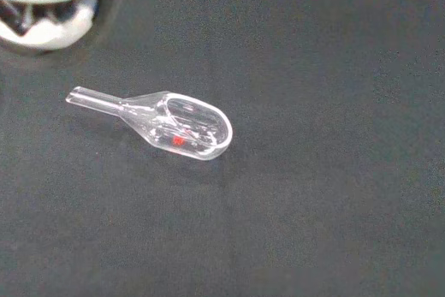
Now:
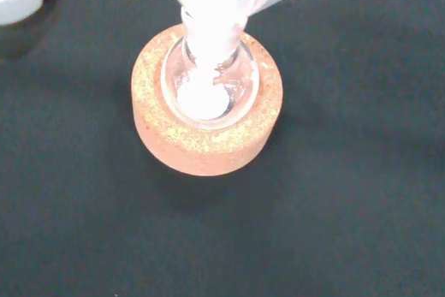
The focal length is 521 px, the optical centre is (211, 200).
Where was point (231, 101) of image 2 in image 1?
out of view
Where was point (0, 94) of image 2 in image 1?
out of view
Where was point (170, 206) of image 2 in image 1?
out of view
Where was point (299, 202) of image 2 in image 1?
out of view
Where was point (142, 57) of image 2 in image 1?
out of view
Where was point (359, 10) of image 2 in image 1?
out of view
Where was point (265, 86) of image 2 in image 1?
out of view
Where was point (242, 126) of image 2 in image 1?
out of view
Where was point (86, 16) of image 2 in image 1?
out of view
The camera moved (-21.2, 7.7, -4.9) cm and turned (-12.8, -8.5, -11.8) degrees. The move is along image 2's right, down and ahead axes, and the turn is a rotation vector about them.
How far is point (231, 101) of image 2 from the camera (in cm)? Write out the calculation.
In image 1: out of view, so can't triangulate
Depth ~ 26.5 cm
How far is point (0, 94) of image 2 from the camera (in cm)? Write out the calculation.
In image 1: out of view, so can't triangulate
Depth ~ 28.7 cm
